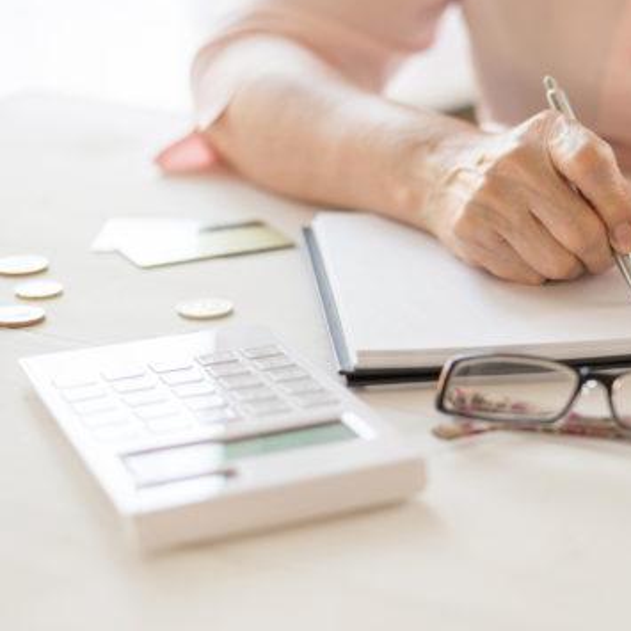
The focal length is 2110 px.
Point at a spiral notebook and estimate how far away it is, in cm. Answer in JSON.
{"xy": [489, 313], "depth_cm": 92.7}
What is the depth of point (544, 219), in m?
0.96
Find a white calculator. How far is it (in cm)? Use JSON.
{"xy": [221, 434], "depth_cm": 79.8}
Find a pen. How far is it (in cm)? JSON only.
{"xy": [619, 256], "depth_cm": 96.3}
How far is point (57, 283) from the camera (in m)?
0.99
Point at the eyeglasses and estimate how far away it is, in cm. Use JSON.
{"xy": [628, 399], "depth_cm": 87.1}
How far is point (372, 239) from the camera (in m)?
1.03
